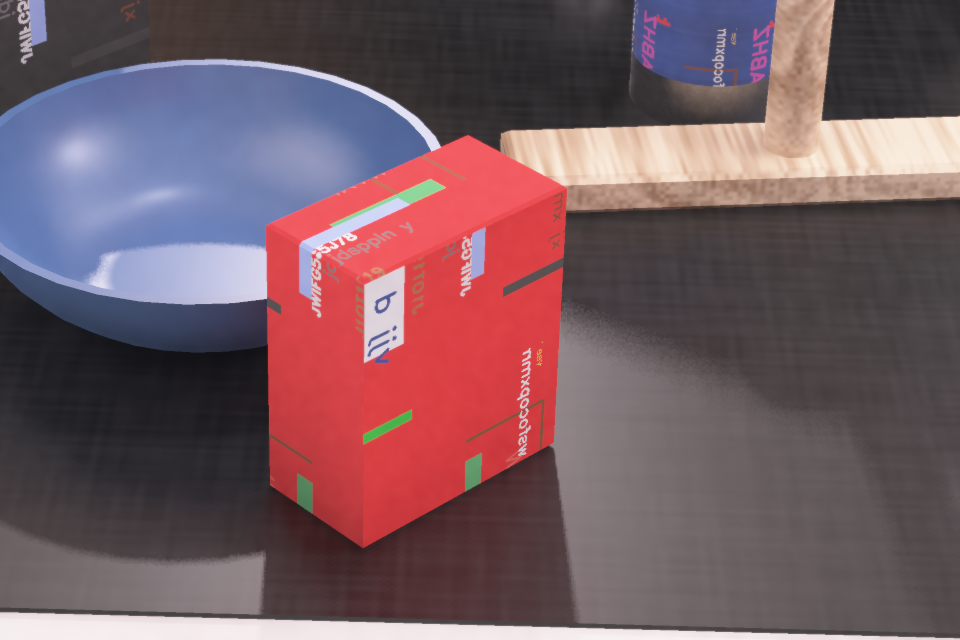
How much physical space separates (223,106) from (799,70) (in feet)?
0.518

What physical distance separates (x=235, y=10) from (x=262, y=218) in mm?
134

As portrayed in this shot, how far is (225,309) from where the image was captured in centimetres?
65.2

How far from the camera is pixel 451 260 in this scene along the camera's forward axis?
606 millimetres

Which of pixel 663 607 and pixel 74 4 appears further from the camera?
pixel 74 4

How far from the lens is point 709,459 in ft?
2.170

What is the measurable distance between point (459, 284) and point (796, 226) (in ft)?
0.561

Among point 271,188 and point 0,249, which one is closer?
point 0,249

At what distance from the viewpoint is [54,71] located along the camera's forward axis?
783mm

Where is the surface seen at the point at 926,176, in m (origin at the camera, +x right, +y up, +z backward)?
(0.124, 0.040, -0.762)

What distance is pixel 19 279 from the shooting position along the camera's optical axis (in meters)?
0.668

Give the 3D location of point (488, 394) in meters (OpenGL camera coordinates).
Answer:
(0.002, -0.017, -0.637)

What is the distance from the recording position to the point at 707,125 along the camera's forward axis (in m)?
0.777

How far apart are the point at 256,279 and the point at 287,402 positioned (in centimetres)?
9.5

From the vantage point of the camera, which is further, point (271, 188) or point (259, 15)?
point (259, 15)

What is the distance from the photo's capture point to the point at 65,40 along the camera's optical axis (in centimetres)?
78.1

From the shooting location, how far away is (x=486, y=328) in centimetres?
62.6

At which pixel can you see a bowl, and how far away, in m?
(180, 190), 0.748 m
